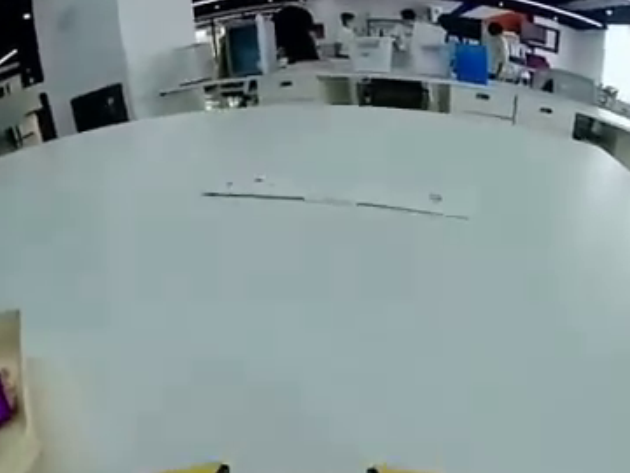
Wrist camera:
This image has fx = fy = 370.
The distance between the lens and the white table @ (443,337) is 8.0 inches.
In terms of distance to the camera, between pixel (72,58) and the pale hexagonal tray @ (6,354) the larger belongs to pixel (72,58).
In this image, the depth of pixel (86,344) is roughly 8.1 inches.
